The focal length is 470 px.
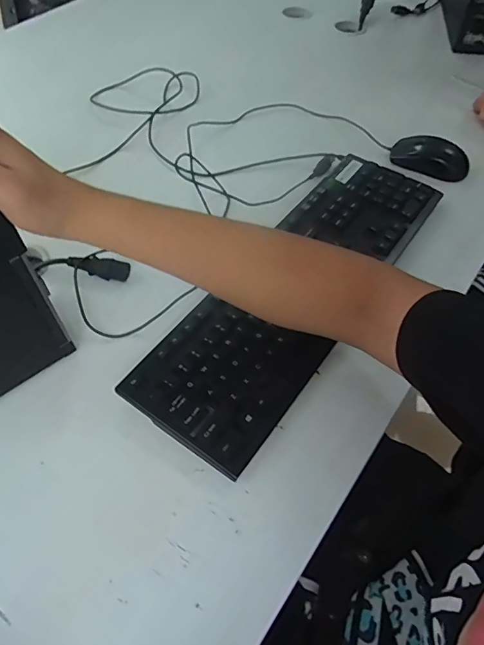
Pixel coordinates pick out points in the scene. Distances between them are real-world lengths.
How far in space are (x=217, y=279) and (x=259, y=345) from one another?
0.092m

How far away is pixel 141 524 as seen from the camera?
37.6 centimetres

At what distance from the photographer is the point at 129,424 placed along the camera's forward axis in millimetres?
425

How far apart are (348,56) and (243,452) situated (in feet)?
2.896

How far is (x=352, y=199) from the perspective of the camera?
0.576 metres

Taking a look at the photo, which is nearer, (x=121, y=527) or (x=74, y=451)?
(x=121, y=527)

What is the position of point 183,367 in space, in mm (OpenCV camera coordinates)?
(-54, 42, 430)

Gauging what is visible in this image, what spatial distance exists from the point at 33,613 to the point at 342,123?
69.8cm

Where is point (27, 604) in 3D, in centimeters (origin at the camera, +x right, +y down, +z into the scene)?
(-15.7, 20.6, 34.2)

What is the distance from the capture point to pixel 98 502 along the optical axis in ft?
1.271

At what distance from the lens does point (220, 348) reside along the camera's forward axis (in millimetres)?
446

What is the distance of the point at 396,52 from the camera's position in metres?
0.907

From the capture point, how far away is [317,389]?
0.443 meters

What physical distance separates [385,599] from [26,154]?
464mm

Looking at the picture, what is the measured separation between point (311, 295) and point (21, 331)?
263 millimetres

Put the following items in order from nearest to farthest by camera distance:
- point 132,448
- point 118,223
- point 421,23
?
1. point 118,223
2. point 132,448
3. point 421,23

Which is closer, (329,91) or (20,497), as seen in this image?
(20,497)

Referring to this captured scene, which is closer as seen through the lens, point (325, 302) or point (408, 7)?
point (325, 302)

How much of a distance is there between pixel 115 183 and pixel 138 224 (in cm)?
35.9

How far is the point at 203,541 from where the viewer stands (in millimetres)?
367

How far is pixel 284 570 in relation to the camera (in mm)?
355

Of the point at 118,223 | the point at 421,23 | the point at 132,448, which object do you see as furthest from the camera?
the point at 421,23

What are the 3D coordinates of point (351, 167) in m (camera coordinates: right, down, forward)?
(0.144, -0.204, 0.618)
